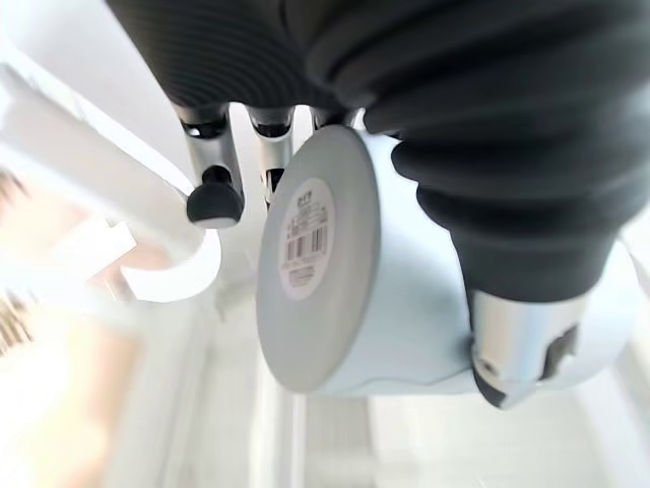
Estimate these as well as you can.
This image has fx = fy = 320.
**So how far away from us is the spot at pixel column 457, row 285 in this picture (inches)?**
I'd say 3in.

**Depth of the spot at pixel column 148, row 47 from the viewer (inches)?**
Estimated at 3in.

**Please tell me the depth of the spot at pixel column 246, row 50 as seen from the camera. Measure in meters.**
It's about 0.07m away.

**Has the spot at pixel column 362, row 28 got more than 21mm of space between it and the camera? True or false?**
true

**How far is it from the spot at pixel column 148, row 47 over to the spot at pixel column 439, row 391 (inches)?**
About 4in apart.

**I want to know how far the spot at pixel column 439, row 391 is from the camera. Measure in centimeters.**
Its depth is about 9cm.

